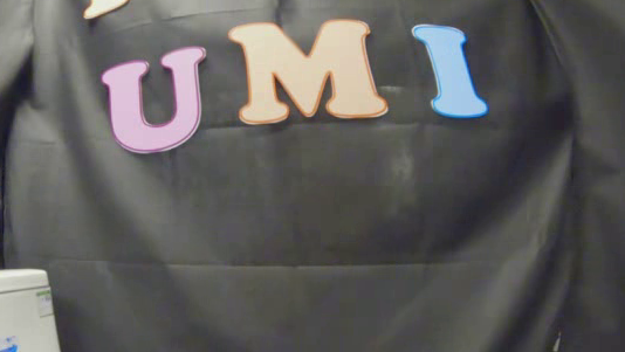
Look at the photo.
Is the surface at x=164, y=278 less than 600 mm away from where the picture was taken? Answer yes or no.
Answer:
no
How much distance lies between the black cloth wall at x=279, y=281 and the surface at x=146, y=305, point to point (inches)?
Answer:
13.1
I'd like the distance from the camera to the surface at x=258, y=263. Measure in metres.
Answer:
0.809
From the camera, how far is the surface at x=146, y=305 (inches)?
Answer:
31.3
